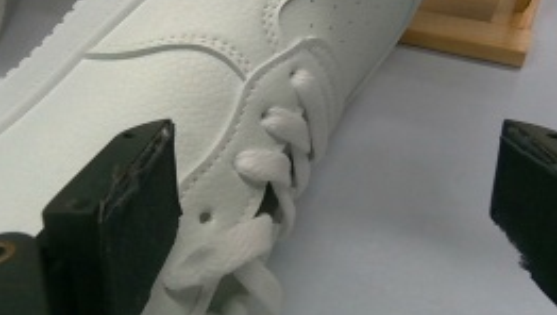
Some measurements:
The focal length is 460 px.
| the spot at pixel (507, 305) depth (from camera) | 16.2 cm |
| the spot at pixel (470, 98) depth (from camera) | 22.0 cm |
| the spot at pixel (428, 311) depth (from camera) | 16.5 cm |
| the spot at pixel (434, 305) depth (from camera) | 16.6 cm |
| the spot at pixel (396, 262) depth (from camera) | 17.8 cm |
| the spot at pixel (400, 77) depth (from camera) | 23.7 cm |
